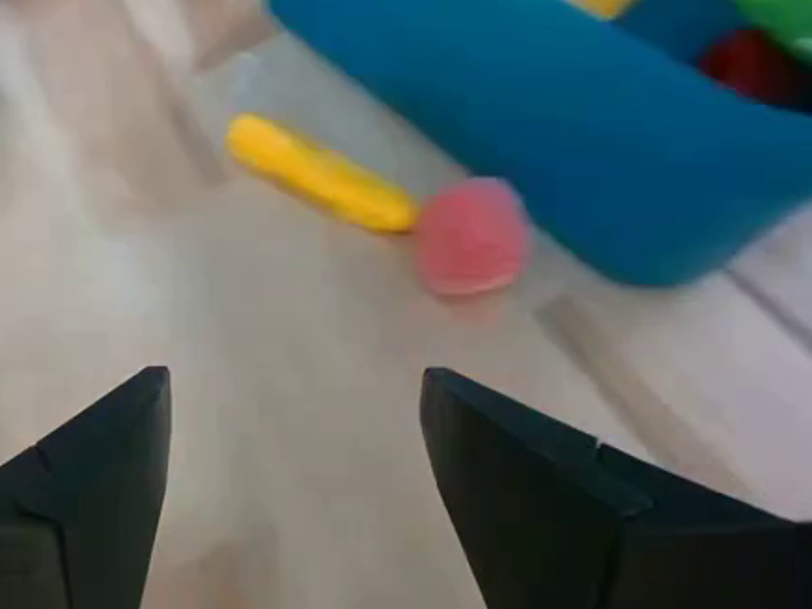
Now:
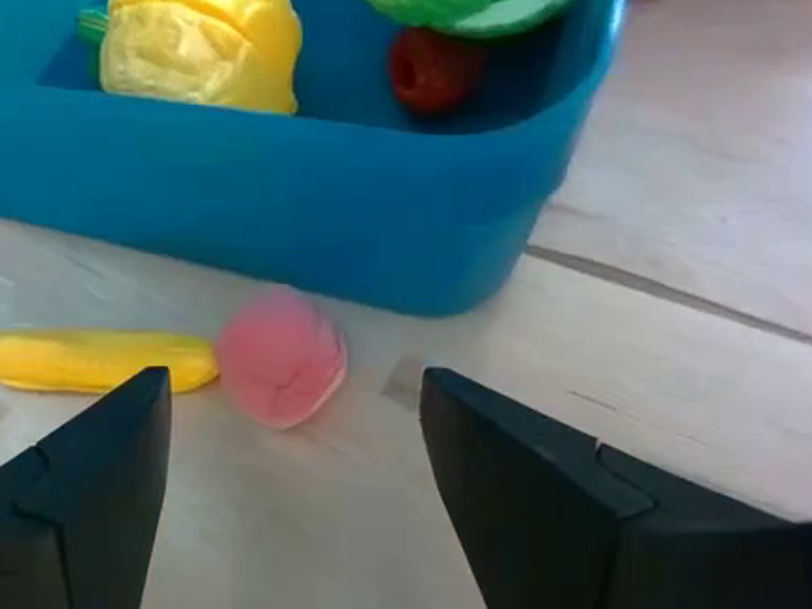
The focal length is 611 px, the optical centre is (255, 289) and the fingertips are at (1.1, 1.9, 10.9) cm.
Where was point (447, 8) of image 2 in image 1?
[802, 19]
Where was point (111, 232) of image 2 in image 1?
[369, 76]
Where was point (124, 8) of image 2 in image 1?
out of view
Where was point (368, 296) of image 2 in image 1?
[561, 228]
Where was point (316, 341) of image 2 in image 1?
[513, 238]
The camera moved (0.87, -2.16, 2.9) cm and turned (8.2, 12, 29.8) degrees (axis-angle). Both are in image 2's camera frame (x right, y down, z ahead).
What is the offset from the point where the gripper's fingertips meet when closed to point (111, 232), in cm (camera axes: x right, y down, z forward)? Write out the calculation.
Match in image 1: (369, 76)
Lens distortion: small
Corrected for the turn = (369, 76) rotated by (-8.2, -12, -29.8) degrees = (149, 172)
Disparity in y = 172 - 232 = -60 px
Pixels from centre = 172 - 289 = -117 px
Depth = (focal length · move down - pixels from centre · move ahead) / disparity = (611 · (-2.16) - (-117) · 2.9) / (-60) = (-1319.76 - (-339.3)) / (-60) = -980.46 / (-60) = 16.3 cm
Right of the camera = (x - centre x) · depth / focal length = (111 - 255) · 16.3 / 611 = -3.8 cm
Down from the camera = (y - centre y) · depth / focal length = (232 - 289) · 16.3 / 611 = -1.5 cm
Offset = (right, down, depth) - fingertips = (-3.8, -1.5, 16.3) - (1.1, 1.9, 10.9) = (-4.9, -3.4, 5.4) cm
Would closing now pinch that exact spot? no
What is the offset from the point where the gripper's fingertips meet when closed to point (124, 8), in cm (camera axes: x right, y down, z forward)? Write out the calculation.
Match in image 1: out of view, so can't triangulate
Depth ≈ 14.8 cm
Right of the camera = (x - centre x) · depth / focal length = (124 - 255) · 14.8 / 611 = -3.2 cm
Down from the camera = (y - centre y) · depth / focal length = (8 - 289) · 14.8 / 611 = -6.8 cm
Offset = (right, down, depth) - fingertips = (-3.2, -6.8, 14.8) - (1.1, 1.9, 10.9) = (-4.3, -8.7, 3.9) cm
Would closing now pinch that exact spot? no
